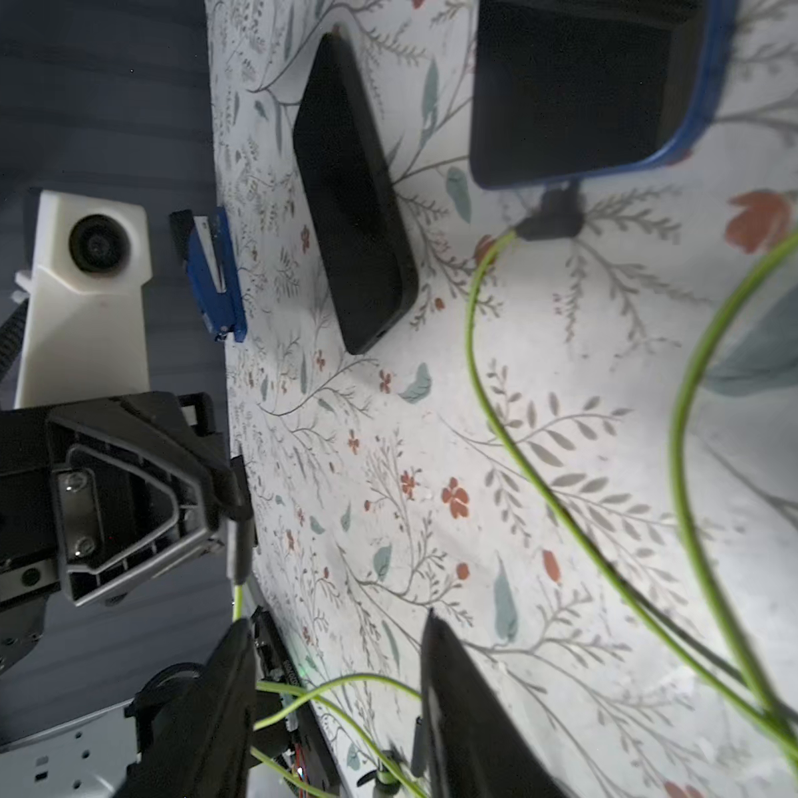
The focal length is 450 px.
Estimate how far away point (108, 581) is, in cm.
14.8
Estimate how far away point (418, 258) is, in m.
0.195
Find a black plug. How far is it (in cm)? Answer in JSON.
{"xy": [560, 217], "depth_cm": 12.7}
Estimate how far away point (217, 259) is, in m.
0.493
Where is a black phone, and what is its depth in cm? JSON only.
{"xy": [365, 247], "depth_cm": 22.0}
